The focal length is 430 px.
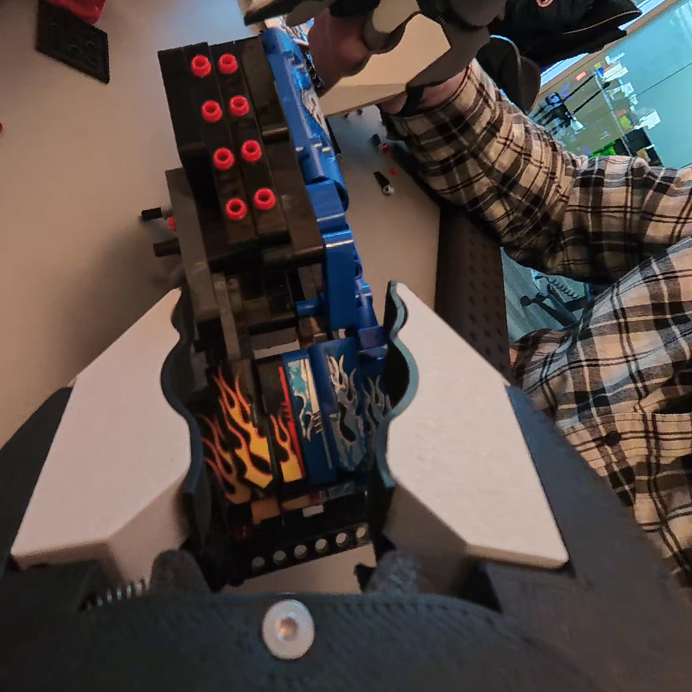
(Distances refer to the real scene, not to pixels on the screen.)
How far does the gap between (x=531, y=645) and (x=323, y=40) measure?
334mm

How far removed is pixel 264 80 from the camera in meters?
0.120

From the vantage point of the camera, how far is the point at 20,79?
0.532 feet

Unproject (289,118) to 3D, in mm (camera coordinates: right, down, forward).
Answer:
(-18, -67, 122)

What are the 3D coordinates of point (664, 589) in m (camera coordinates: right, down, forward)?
(0.041, 0.032, 0.064)

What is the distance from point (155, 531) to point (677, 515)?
36.7 cm

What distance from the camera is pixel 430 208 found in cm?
45.9

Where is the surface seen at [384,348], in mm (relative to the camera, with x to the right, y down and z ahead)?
(10, 0, 130)

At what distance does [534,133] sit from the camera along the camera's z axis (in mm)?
449

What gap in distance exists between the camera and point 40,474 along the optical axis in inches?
2.59

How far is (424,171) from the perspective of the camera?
0.435 metres

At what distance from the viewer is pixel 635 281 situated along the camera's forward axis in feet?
1.407

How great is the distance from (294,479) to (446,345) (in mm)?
55

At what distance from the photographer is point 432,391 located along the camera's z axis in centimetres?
9.3

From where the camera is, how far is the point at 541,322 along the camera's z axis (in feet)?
10.991
